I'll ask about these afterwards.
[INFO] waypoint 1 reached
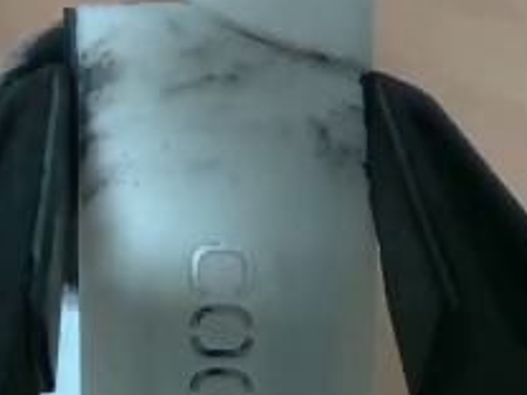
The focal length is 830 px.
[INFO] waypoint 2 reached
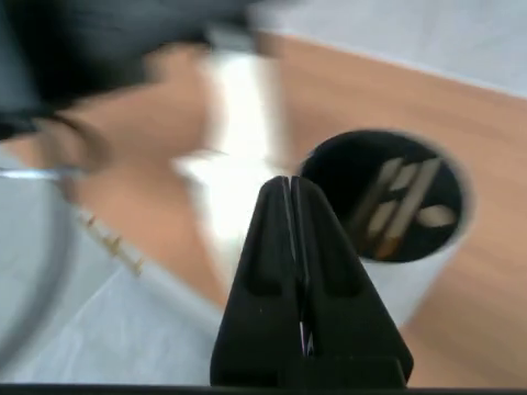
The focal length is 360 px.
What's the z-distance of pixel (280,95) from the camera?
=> 73.3cm.
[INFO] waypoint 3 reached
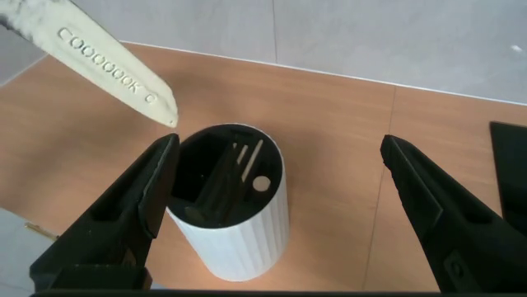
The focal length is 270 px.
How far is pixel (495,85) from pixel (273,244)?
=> 63.0cm.
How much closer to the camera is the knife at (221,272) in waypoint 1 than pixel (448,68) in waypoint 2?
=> 57.5cm.
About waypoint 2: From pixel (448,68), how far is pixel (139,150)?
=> 61.9cm.
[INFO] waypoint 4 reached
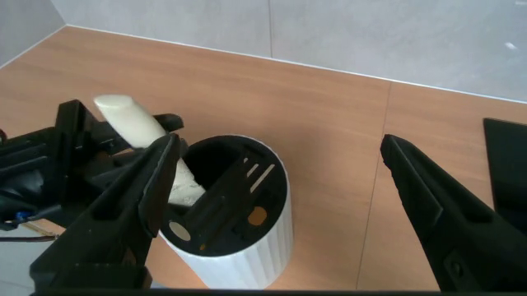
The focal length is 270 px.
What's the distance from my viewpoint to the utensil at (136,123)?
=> 22.9cm.
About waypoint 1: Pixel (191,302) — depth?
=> 12.1cm.
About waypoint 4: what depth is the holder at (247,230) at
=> 27.1cm.
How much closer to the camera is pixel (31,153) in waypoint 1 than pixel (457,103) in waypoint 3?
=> 51.4cm.
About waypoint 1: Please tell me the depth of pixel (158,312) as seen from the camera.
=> 12.0cm.
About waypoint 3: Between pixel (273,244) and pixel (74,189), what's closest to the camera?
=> Pixel (273,244).
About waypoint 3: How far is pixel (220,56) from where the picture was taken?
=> 84.4cm.
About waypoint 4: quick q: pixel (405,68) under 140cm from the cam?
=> Yes.
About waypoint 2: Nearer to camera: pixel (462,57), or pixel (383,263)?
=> Pixel (383,263).
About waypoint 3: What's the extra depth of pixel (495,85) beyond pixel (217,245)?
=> 30.2cm.
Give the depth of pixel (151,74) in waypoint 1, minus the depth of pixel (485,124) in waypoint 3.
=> -45.2cm.
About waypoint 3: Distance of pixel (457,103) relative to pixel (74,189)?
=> 88.6cm.
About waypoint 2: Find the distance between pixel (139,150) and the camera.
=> 69.2cm.
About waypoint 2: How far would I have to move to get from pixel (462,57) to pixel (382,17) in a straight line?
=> 16.9cm.
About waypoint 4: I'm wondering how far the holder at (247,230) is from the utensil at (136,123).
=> 14.5cm.
